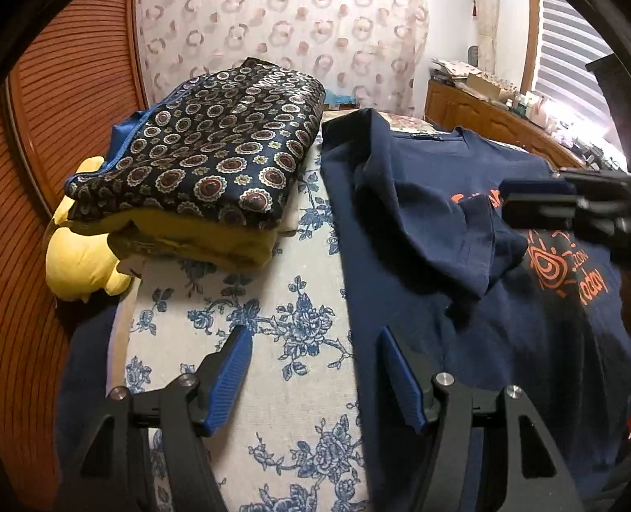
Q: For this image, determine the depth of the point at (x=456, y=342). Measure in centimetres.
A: 11.5 centimetres.
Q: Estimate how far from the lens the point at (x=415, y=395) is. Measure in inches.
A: 2.7 inches.
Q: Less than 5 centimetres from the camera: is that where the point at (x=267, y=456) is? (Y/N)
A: N.
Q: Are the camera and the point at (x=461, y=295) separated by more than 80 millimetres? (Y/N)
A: Y.
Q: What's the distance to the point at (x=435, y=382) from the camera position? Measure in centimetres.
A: 6.9 centimetres.
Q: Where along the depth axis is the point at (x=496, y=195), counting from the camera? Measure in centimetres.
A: 21.4 centimetres.
